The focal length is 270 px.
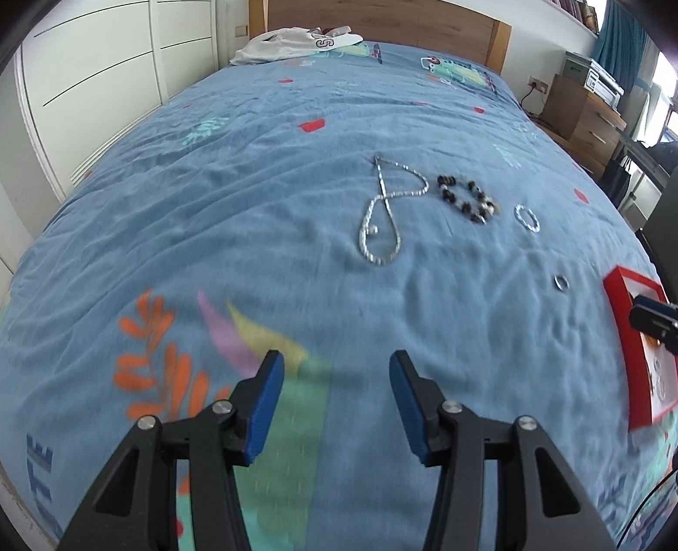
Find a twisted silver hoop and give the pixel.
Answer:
(526, 218)

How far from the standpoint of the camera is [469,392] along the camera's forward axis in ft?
0.497

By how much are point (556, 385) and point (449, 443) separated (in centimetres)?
17.2

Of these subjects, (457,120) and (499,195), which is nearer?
(499,195)

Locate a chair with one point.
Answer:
(668, 228)

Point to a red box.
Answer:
[617, 293]

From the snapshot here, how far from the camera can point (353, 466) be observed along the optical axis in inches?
4.90

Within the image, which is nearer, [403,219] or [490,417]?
[490,417]

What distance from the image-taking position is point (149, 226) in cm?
22.2

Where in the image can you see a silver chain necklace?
(384, 215)

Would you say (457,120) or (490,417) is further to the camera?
(457,120)

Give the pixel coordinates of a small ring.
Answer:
[560,282]

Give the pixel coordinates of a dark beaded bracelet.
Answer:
(466, 198)

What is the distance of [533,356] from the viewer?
0.538 ft

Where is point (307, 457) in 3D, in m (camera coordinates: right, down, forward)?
(-0.018, 0.104, 0.127)

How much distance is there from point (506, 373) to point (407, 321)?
8.8 cm

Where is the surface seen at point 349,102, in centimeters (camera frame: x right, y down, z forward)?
(2.1, -33.4, 43.5)

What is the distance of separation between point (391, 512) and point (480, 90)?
137.5 centimetres

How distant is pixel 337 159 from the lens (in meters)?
0.282

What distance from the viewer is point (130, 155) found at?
339 millimetres

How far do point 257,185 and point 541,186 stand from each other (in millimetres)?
432

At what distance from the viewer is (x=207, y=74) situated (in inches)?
45.86

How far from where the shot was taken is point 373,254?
0.682ft
